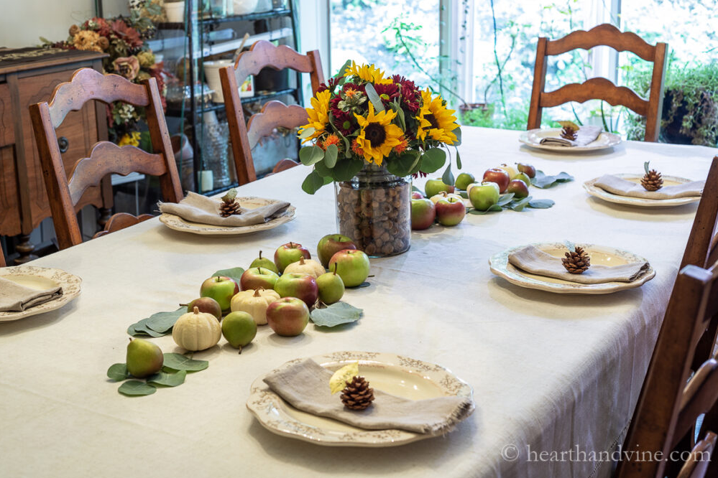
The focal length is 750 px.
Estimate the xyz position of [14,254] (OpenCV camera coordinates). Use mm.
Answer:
(-1415, 63, 3082)

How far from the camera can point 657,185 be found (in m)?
1.70

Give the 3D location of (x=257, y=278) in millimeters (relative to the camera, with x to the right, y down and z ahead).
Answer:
(-163, 63, 1205)

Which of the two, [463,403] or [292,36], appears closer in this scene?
[463,403]

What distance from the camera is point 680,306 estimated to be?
0.69 metres

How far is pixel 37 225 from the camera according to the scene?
9.05 feet

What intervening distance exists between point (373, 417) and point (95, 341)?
1.58 ft

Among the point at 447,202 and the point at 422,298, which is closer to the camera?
the point at 422,298

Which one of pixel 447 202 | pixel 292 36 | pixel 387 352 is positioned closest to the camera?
pixel 387 352

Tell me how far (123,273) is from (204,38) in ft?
6.83

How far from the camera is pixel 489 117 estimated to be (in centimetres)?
423

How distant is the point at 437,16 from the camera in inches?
171

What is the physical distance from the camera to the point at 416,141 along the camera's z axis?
1331 millimetres

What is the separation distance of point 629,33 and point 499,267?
1431 mm

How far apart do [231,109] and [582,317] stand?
4.10 feet

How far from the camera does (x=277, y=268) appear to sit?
1323 millimetres

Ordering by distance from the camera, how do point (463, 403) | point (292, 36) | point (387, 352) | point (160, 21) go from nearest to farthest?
1. point (463, 403)
2. point (387, 352)
3. point (160, 21)
4. point (292, 36)

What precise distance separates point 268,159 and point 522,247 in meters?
2.54

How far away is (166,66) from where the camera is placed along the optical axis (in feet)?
10.4

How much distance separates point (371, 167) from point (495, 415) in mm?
589

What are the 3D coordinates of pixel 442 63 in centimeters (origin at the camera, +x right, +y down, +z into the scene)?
(48, -102, 435)

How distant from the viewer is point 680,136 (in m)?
3.47
